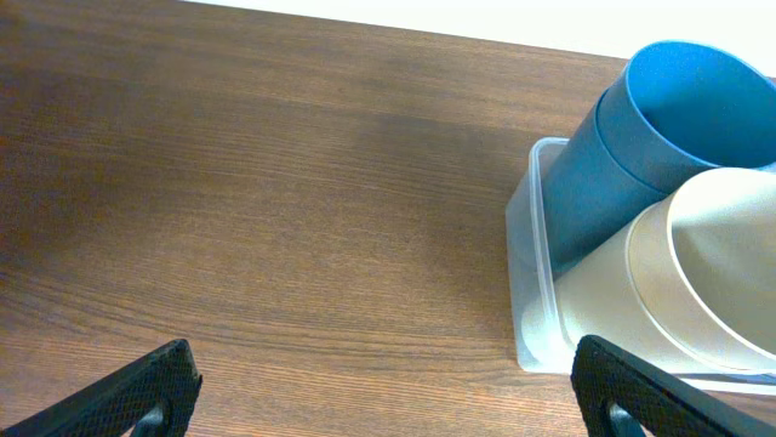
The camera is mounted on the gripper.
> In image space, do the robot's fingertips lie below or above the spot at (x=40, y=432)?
Above
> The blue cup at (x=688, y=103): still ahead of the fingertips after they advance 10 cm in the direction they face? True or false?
True
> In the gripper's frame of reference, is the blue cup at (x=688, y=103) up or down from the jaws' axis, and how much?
2.8 cm up
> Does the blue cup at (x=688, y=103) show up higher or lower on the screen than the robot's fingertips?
Higher
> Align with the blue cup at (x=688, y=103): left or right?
Right
